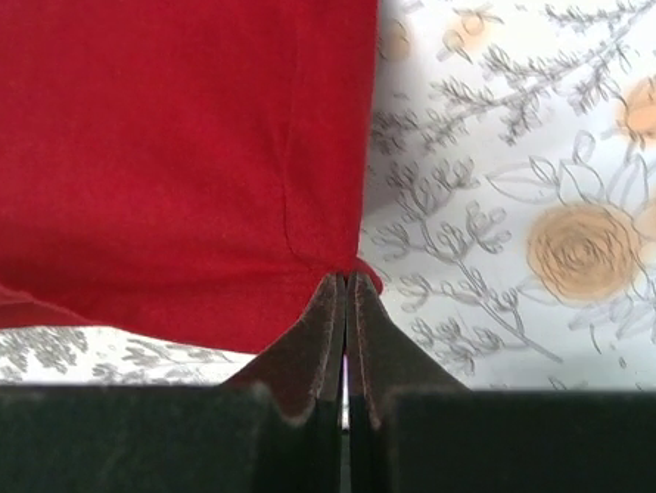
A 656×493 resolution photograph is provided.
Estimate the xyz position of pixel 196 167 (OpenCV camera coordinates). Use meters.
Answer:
(-0.055, -0.033, 0.245)

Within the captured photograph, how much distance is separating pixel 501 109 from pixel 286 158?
3.31 inches

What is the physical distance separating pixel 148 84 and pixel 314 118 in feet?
0.252

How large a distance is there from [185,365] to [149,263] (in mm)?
64

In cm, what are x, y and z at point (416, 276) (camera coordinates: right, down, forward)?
(3.7, 1.2, 23.9)

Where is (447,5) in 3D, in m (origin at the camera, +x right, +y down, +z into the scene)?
(0.042, -0.085, 0.197)

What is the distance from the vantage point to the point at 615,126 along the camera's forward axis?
7.52 inches

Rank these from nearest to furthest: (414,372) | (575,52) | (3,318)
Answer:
1. (414,372)
2. (575,52)
3. (3,318)

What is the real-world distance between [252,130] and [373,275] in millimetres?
78

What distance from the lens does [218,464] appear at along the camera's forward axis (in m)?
0.033

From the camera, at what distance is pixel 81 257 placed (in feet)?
0.936

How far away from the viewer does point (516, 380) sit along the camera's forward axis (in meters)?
0.239

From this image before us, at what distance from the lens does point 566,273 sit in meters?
0.215

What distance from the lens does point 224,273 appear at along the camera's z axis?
0.857 feet

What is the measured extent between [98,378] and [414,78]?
0.807ft

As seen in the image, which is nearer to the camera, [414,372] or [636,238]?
[414,372]

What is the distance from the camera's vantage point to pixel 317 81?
0.702 ft

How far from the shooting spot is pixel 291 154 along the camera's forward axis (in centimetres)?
22.7

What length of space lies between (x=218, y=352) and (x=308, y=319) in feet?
0.645

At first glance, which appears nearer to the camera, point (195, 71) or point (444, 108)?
point (444, 108)

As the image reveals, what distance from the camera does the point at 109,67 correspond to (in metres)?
0.247

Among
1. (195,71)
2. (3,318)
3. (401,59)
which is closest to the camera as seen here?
(401,59)

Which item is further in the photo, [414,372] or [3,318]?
[3,318]
